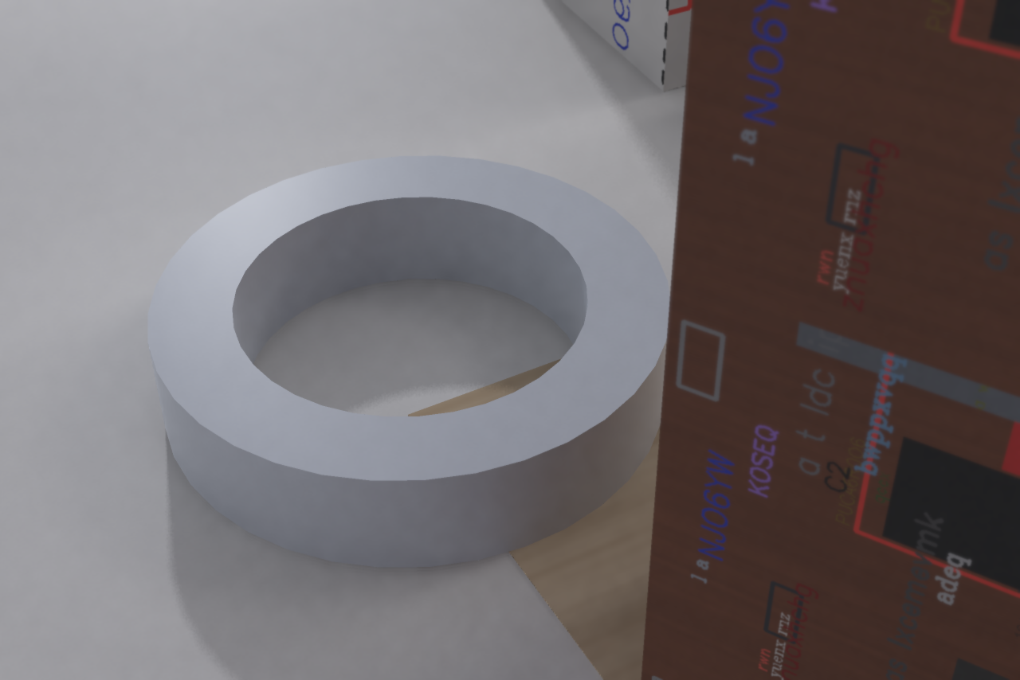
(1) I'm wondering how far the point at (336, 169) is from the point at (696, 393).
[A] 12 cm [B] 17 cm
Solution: B
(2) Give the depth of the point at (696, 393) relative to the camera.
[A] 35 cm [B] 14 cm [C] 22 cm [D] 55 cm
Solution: C
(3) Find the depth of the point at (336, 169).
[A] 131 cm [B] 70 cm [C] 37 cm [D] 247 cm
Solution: C
